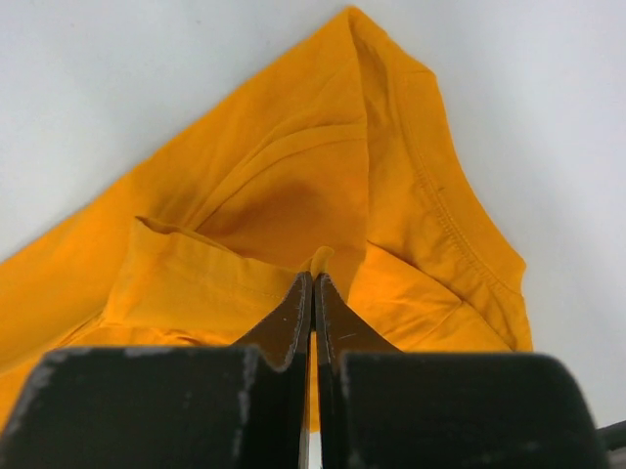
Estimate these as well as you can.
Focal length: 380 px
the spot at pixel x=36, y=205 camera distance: 31 centimeters
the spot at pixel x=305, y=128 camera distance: 23 centimeters
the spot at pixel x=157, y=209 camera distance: 27 centimeters
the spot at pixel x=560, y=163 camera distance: 24 centimeters
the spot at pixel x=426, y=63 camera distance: 23 centimeters
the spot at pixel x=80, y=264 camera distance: 29 centimeters
